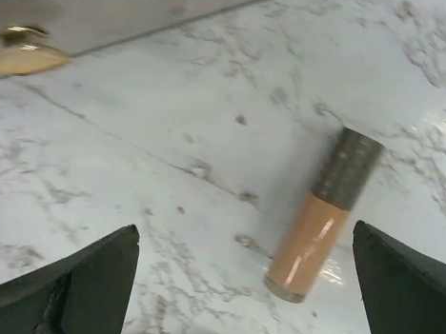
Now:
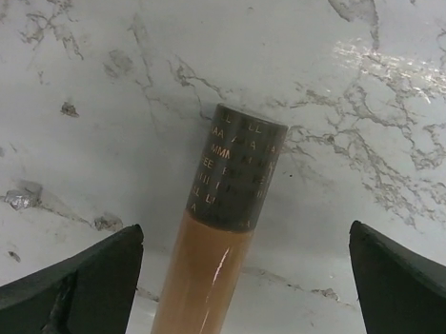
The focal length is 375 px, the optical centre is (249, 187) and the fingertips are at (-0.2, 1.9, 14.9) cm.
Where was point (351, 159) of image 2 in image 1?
[425, 178]
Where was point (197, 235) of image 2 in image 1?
[315, 206]
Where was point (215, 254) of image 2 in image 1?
[324, 220]
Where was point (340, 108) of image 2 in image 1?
[422, 142]
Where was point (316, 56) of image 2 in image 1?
[410, 106]
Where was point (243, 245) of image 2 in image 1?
[343, 219]
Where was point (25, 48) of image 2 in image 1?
[222, 79]
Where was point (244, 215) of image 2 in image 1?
[347, 199]
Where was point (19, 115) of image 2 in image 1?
[208, 119]
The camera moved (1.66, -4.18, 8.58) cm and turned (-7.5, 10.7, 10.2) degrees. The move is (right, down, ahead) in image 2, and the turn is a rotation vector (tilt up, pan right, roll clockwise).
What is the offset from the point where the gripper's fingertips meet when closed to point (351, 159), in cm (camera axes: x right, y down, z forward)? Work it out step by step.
Match in image 1: (425, 178)
Lens distortion: small
Corrected for the turn = (425, 178) rotated by (7.5, -10.7, -10.2) degrees = (340, 107)
Parallax in y = 107 - 159 = -52 px
Pixels from centre = 107 - 187 = -80 px
Depth = (focal length × move down - pixels from centre × move ahead) / parallax = (375 × (-4.18) - (-80) × 8.58) / (-52) = (-1567.5 - (-686.4)) / (-52) = -881.1 / (-52) = 16.9 cm
Right of the camera = (x - centre x) × depth / focal length = (351 - 249) × 16.9 / 375 = 4.6 cm
Down from the camera = (y - centre y) × depth / focal length = (159 - 187) × 16.9 / 375 = -1.3 cm
From the fingertips = (right, down, depth) - fingertips = (4.6, -1.3, 16.9) - (-0.2, 1.9, 14.9) = (4.8, -3.2, 2.0) cm
Is that point where the fingertips would close? no
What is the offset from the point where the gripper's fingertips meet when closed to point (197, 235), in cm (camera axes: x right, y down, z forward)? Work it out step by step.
Match in image 1: (315, 206)
Lens distortion: small
Corrected for the turn = (315, 206) rotated by (7.5, -10.7, -10.2) degrees = (243, 151)
Parallax in y = 151 - 235 = -84 px
Pixels from centre = 151 - 187 = -36 px
Depth = (focal length × move down - pixels from centre × move ahead) / parallax = (375 × (-4.18) - (-36) × 8.58) / (-84) = (-1567.5 - (-308.88)) / (-84) = -1258.62 / (-84) = 15.0 cm
Right of the camera = (x - centre x) × depth / focal length = (197 - 249) × 15.0 / 375 = -2.1 cm
Down from the camera = (y - centre y) × depth / focal length = (235 - 187) × 15.0 / 375 = 1.9 cm
From the fingertips = (right, down, depth) - fingertips = (-2.1, 1.9, 15.0) - (-0.2, 1.9, 14.9) = (-1.9, 0.0, 0.1) cm
Is that point where the fingertips would close? yes
